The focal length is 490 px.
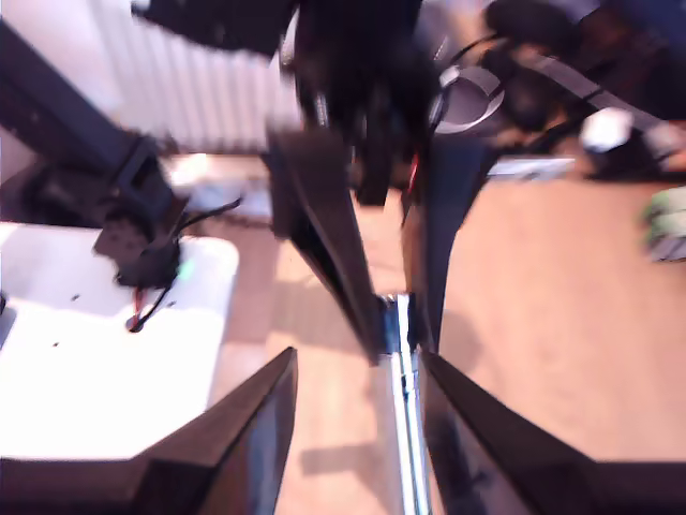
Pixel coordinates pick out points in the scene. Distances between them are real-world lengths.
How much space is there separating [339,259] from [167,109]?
4.599ft

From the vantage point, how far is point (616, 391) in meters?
0.47

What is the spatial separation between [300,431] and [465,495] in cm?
35.7

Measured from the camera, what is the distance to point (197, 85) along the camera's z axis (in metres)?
1.34

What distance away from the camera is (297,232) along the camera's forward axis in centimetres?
20.4

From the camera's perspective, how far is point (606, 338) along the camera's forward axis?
0.50 metres

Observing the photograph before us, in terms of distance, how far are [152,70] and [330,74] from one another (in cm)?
129.9

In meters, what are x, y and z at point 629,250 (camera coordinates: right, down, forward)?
(0.327, -0.008, 0.572)

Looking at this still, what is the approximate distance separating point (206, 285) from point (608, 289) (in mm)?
434

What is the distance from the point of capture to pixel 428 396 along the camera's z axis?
11.7 centimetres

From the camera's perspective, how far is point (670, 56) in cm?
67.4

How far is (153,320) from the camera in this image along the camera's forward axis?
480 millimetres

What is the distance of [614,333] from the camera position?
0.51 metres

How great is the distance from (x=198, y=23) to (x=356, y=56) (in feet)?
0.28

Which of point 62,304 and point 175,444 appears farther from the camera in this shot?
point 62,304

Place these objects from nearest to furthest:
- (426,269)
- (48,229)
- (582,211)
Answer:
(426,269)
(48,229)
(582,211)

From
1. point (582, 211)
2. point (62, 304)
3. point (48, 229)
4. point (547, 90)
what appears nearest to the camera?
point (62, 304)

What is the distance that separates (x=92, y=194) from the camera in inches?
15.13

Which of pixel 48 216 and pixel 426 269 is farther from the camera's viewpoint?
pixel 48 216

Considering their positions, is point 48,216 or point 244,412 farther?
point 48,216

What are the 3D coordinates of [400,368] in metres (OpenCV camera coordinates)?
(0.017, 0.036, 0.159)

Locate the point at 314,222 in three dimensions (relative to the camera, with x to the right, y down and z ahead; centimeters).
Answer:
(-1.2, -1.2, 17.3)

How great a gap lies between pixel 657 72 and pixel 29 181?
120.4 cm
